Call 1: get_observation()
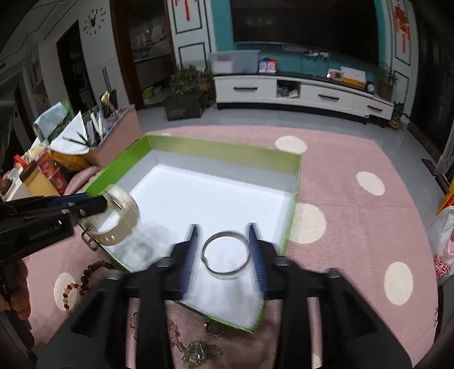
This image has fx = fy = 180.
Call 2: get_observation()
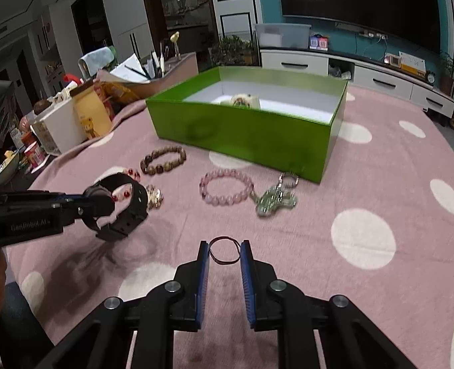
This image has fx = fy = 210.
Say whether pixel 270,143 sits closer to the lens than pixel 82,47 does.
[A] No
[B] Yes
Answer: B
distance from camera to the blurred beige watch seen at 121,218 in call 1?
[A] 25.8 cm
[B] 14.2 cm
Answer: B
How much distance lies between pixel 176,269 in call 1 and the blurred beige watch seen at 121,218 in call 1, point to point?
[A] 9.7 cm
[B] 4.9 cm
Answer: A
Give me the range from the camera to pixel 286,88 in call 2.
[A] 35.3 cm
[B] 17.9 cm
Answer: A
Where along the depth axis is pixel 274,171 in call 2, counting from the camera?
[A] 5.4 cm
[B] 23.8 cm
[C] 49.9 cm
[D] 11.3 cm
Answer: B
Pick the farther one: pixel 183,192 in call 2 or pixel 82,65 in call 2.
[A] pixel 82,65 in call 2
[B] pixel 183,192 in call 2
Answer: A
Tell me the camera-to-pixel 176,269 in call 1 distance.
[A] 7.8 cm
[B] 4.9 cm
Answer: A
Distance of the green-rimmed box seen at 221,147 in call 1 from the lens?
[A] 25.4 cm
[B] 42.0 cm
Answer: A
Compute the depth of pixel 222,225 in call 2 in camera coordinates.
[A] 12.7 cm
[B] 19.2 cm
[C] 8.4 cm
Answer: B
